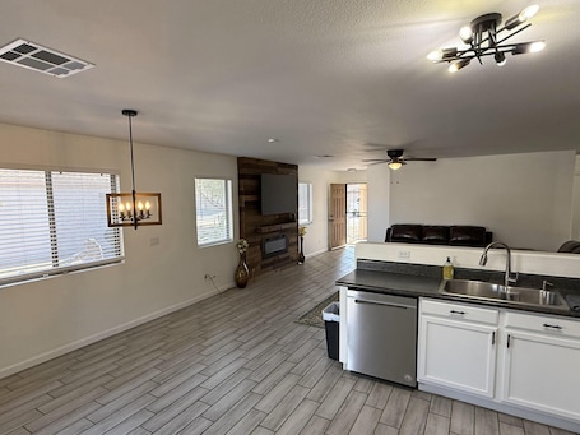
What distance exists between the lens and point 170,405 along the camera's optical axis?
2.68 metres

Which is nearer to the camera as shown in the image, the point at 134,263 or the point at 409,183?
the point at 134,263

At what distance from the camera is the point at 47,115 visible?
288cm

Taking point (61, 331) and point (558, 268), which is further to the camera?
point (61, 331)

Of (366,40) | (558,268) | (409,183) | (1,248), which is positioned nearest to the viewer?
(366,40)

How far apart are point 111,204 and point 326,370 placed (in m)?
2.60

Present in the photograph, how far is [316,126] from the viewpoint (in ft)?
11.8

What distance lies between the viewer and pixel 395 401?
8.90 ft

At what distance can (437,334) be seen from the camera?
2.67 metres

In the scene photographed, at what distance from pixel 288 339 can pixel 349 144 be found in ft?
9.52

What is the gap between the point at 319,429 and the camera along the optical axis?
238cm

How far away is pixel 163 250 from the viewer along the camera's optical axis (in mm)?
4763

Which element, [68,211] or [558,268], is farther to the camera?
[68,211]

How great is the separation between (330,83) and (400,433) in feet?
8.23

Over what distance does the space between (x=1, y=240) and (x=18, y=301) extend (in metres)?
0.63

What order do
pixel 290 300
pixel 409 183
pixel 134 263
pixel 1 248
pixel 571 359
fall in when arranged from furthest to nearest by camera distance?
pixel 409 183 → pixel 290 300 → pixel 134 263 → pixel 1 248 → pixel 571 359

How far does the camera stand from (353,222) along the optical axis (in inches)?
452

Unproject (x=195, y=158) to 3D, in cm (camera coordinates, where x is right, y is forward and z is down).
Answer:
(-153, 528, -94)

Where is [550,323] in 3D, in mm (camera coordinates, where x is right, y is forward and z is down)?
(1802, 2289, 739)

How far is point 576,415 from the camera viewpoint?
2.25 metres

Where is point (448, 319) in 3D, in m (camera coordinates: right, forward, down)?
(1.26, 2.61, 0.82)

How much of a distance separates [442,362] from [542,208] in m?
5.58

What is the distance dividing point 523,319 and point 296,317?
2814 millimetres
